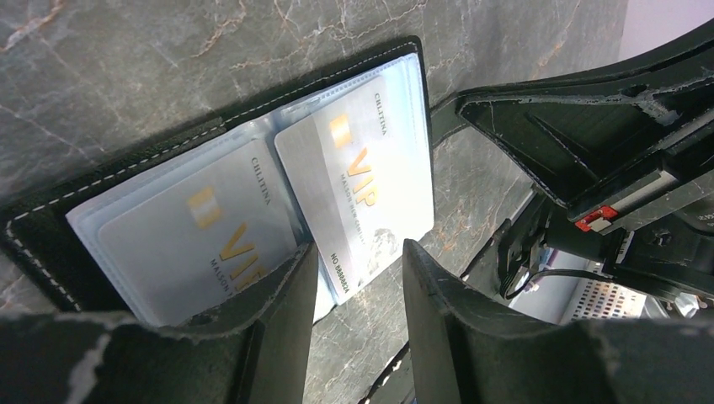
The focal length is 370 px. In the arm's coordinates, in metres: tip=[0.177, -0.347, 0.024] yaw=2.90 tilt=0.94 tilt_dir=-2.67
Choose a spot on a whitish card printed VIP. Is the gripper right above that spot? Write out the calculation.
Whitish card printed VIP: pixel (201, 240)
Spot straight below the gripper: (340, 241)
Gap right in the picture ≈ -0.057 m
Gap up in the picture ≈ 0.018 m
Picture right, in the arm's axes = (cos(yaw), sin(yaw)) = (cos(2.90), sin(2.90)) = (-0.971, 0.239)
Picture up, in the arm's axes = (-sin(yaw), cos(yaw)) = (-0.239, -0.971)
Move = gap right × picture right + gap up × picture up = -0.057 × (-0.971, 0.239) + 0.018 × (-0.239, -0.971) = (0.051, -0.031) m
Goal = tip + move = (0.177, -0.347) + (0.051, -0.031) = (0.228, -0.378) m
Distance to move = √(0.051² + (-0.031)²) = 0.060 m
Lined up (within 0.02 m)? 0.060 ≥ 0.02, so no
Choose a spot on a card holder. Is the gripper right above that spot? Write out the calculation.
Card holder: pixel (40, 243)
Spot straight below the gripper: (340, 241)
Gap right in the picture ≈ -0.094 m
Gap up in the picture ≈ 0.028 m
Picture right, in the arm's axes = (cos(yaw), sin(yaw)) = (cos(2.90), sin(2.90)) = (-0.971, 0.239)
Picture up, in the arm's axes = (-sin(yaw), cos(yaw)) = (-0.239, -0.971)
Move = gap right × picture right + gap up × picture up = -0.094 × (-0.971, 0.239) + 0.028 × (-0.239, -0.971) = (0.085, -0.050) m
Goal = tip + move = (0.177, -0.347) + (0.085, -0.050) = (0.262, -0.397) m
Distance to move = √(0.085² + (-0.050)²) = 0.099 m
Lined up (within 0.02 m)? 0.099 ≥ 0.02, so no
